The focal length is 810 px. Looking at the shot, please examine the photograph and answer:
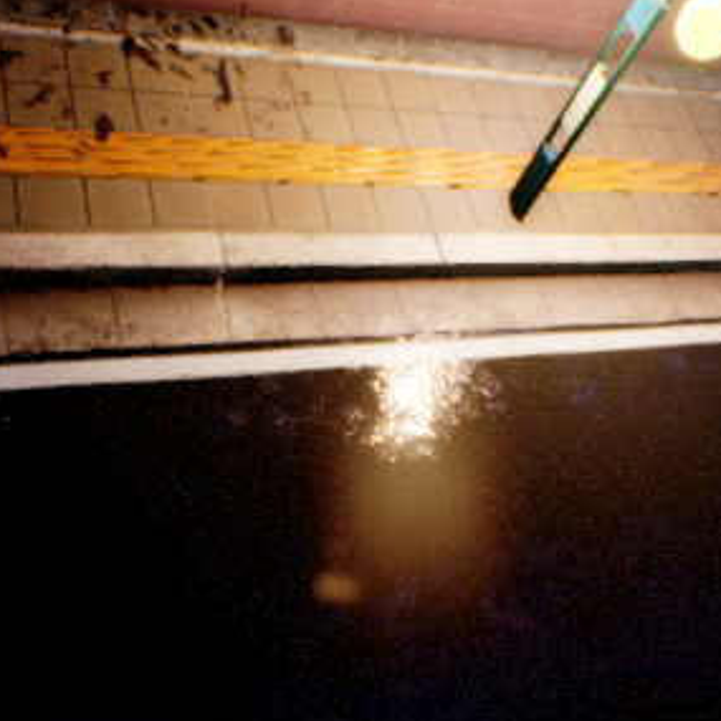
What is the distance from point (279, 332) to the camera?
481cm

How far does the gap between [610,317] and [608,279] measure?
1.08 feet

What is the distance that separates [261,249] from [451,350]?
51.7 inches

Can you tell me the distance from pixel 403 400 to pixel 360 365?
33cm

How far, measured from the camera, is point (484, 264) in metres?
5.29

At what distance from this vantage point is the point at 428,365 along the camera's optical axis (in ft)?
16.4

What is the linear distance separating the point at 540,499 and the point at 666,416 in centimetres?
126

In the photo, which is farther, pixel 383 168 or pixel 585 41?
pixel 585 41

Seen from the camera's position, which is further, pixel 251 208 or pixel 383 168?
pixel 383 168

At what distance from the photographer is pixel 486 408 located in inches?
195

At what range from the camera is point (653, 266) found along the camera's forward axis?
19.2 feet

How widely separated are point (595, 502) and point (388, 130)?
2.83 m

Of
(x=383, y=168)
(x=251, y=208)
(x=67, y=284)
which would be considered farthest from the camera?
(x=383, y=168)

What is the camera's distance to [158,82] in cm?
526

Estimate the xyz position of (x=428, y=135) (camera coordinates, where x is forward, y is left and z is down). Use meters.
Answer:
(5.74, -0.50, -1.52)

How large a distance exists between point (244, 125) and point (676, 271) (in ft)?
10.7

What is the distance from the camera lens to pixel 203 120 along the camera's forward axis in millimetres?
5210

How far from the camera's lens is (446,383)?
196 inches

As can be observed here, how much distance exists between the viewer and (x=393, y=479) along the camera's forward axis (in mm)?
4530

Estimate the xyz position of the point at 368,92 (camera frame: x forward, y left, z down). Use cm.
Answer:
(578, -8, -181)

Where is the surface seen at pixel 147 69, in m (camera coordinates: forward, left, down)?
(5.29, 1.28, -1.76)

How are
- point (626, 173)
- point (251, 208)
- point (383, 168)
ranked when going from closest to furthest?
point (251, 208)
point (383, 168)
point (626, 173)
